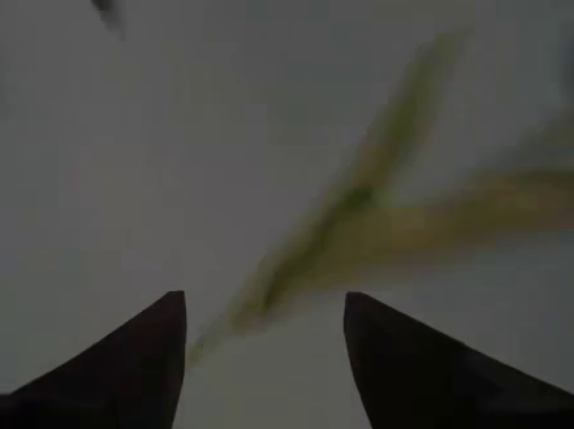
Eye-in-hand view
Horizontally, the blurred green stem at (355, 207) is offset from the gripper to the right.
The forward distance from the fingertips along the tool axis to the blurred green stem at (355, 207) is 11 centimeters.
